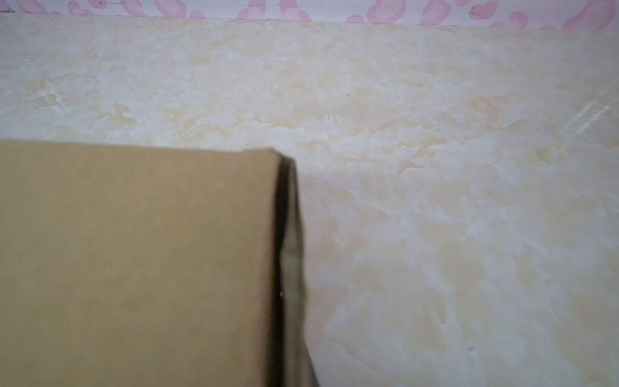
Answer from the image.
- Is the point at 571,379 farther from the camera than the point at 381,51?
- No.
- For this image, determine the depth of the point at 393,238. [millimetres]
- Approx. 253 millimetres.
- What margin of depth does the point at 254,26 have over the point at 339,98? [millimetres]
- Approx. 87 millimetres.
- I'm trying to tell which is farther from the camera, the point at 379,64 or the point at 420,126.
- The point at 379,64.
